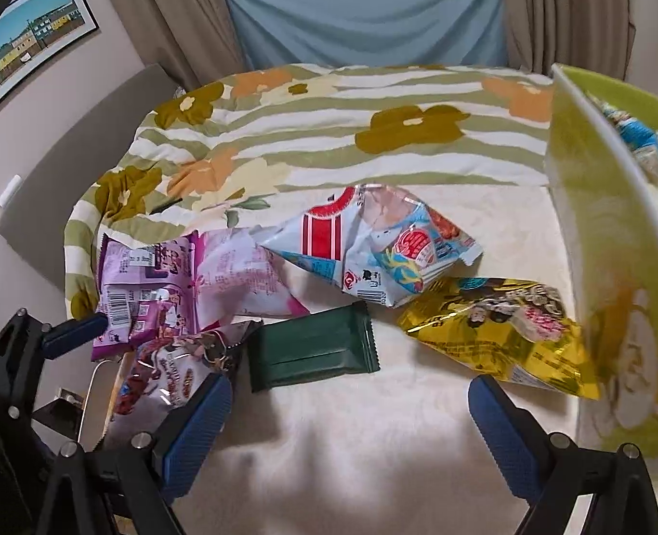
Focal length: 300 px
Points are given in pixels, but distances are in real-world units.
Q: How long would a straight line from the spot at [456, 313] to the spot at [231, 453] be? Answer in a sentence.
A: The Euclidean distance from the spot at [456, 313] to the spot at [231, 453] measures 191 mm.
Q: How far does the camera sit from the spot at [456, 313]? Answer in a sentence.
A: Along the camera's viewing axis, the spot at [456, 313] is 148 mm out.
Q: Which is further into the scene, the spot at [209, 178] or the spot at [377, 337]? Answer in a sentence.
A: Seen from the camera, of the spot at [209, 178] and the spot at [377, 337] the further one is the spot at [209, 178].
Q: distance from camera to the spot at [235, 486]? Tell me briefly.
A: The depth at the spot at [235, 486] is 169 mm.
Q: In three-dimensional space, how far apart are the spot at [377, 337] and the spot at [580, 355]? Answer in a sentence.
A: distance from the spot at [377, 337] to the spot at [580, 355] is roughly 141 mm
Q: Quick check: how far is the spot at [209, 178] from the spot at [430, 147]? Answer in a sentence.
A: As the crow flies, the spot at [209, 178] to the spot at [430, 147] is 614 mm.
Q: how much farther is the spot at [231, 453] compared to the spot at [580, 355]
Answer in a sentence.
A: Relative to the camera, the spot at [231, 453] is deeper than the spot at [580, 355] by 74 mm.
